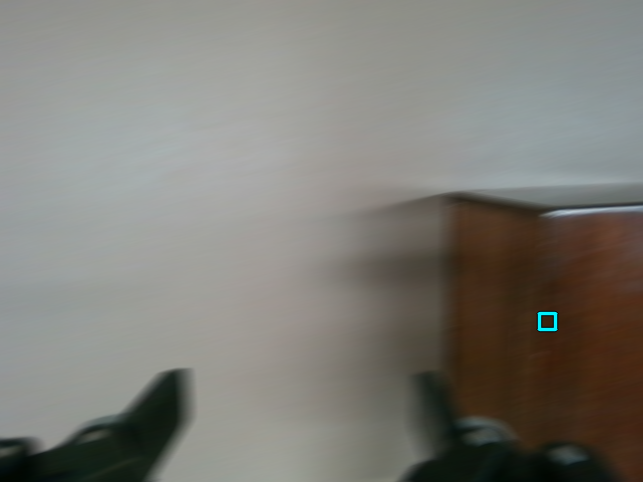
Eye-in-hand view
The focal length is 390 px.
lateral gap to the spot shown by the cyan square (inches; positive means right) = 7.1
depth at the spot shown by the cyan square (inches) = 11.6
